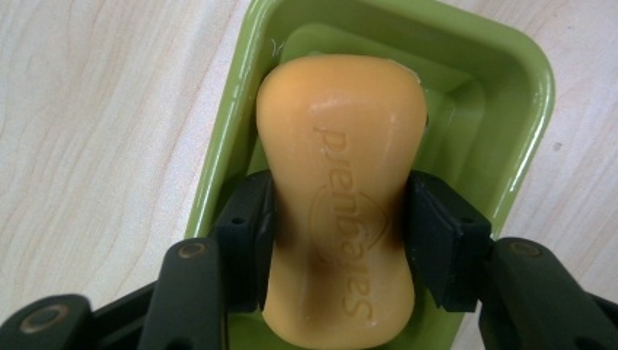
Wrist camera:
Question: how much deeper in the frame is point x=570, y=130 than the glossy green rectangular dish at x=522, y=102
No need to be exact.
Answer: 34 mm.

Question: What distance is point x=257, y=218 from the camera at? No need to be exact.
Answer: 78 mm.

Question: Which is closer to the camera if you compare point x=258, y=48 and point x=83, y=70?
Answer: Point x=258, y=48.

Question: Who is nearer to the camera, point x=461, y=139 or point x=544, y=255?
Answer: Point x=544, y=255.

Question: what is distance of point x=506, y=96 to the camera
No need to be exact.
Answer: 99 mm.

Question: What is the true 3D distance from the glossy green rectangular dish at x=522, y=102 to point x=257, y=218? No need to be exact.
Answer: 84 mm.

